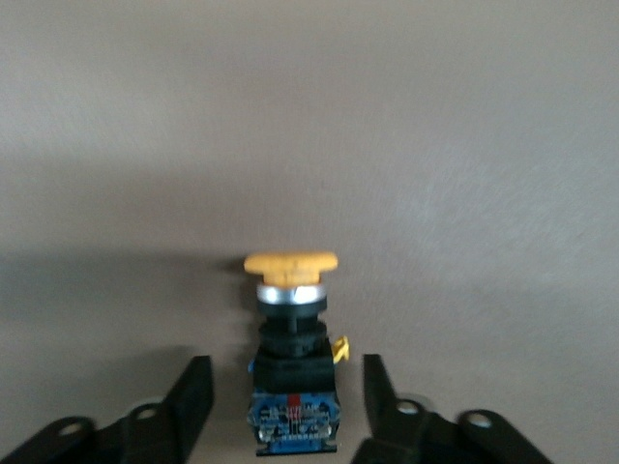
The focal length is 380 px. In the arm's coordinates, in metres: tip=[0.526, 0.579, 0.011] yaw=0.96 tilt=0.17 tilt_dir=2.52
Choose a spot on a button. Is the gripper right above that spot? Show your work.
Button: pixel (292, 371)
Going straight down, the gripper lands at: (287, 369)
Error right in the picture ≈ 0.002 m
Error up in the picture ≈ 0.004 m
Picture right, in the arm's axes = (cos(yaw), sin(yaw)) = (cos(0.96), sin(0.96)) = (0.574, 0.819)
Picture up, in the arm's axes = (-sin(yaw), cos(yaw)) = (-0.819, 0.574)
Move = error right · picture right + error up · picture up = 0.002 · (0.574, 0.819) + 0.004 · (-0.819, 0.574) = (-0.002, 0.004) m
Target = tip + move = (0.526, 0.579) + (-0.002, 0.004) = (0.524, 0.583) m
Length of the move = √((-0.002)² + 0.004²) = 0.004 m
Lined up (within 0.02 m)? 0.004 < 0.02, so yes
